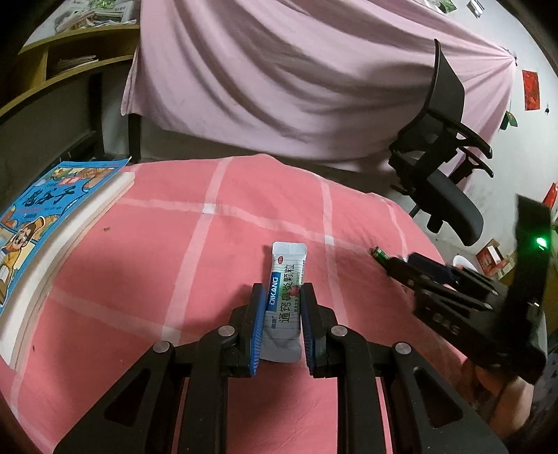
(1) Does the surface at (x=185, y=136) appear deeper in the image than the surface at (x=289, y=174)?
Solution: yes
(2) Could you check if the surface at (x=341, y=93) is closer to the camera than 1 m?
Solution: yes
(3) Tell me if the surface at (x=242, y=122) is beyond 0.4 m from the camera.
Solution: yes
